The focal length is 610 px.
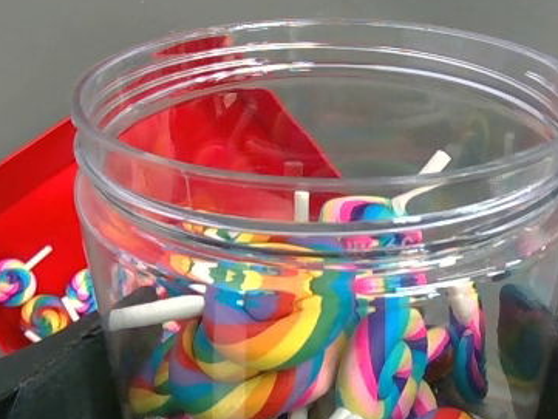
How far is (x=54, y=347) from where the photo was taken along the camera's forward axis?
108 mm

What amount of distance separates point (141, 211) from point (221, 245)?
0.012 metres

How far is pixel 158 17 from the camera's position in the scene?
1.307ft

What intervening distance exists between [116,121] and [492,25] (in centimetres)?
37.1

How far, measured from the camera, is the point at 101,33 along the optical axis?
0.393 metres

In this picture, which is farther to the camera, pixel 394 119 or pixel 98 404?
pixel 394 119

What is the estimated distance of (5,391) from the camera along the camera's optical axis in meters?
0.087

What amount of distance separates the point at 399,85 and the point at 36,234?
28.0 cm

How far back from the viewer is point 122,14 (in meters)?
0.397

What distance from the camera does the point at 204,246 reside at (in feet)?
0.262

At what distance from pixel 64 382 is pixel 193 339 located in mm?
27

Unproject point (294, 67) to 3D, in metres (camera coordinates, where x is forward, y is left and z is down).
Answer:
(0.137, -0.004, -0.032)

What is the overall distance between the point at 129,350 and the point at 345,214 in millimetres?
44

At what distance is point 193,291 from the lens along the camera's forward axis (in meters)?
0.083

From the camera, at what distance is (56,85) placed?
15.08 inches

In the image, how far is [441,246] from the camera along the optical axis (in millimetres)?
76

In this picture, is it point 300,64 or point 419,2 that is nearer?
point 300,64

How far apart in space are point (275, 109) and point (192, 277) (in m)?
0.070

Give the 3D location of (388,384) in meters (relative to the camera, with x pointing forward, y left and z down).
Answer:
(0.082, -0.015, 0.024)

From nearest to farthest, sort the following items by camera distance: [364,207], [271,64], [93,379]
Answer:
[364,207], [93,379], [271,64]

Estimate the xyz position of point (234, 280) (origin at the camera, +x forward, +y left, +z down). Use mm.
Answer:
(80, 6, 9)

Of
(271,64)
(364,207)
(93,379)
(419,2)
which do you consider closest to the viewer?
(364,207)

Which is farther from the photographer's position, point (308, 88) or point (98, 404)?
point (308, 88)
